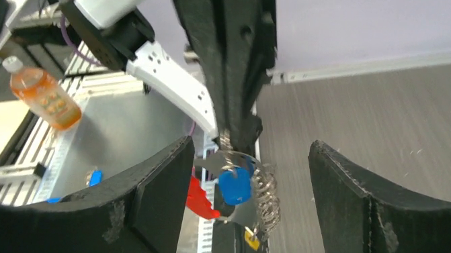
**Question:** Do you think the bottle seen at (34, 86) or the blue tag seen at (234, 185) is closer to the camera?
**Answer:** blue tag

